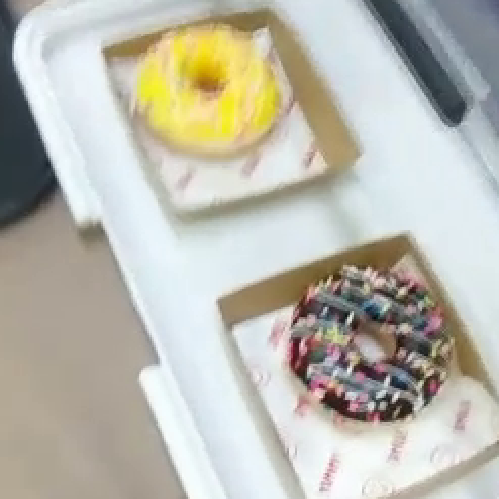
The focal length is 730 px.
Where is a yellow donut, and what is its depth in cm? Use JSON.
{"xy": [207, 83], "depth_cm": 46.0}
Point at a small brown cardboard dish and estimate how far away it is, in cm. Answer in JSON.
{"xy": [314, 108], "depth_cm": 47.3}
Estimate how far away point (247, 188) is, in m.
0.460
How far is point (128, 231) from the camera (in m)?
0.438
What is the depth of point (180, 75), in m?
0.452
